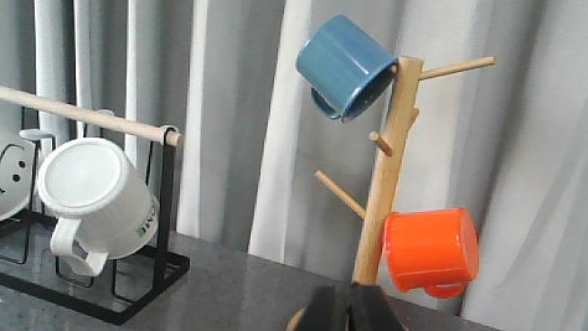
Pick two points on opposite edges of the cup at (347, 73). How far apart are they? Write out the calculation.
Real span ≈ 8.0 cm
Edges: (311, 37), (375, 100)
Span in the image = √((375 − 311)² + (100 − 37)²) = 90 px
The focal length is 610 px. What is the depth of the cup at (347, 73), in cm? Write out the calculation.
Distance = focal length × real span ÷ span in the image = 610 × 8.0 ÷ 90 = 54.2 cm
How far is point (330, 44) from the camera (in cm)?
52.3
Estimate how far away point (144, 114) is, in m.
0.753
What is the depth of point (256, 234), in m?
0.768
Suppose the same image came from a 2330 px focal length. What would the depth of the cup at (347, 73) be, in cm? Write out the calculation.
Distance = focal length × real span ÷ span in the image = 2330 × 8.0 ÷ 90 = 207.1 cm
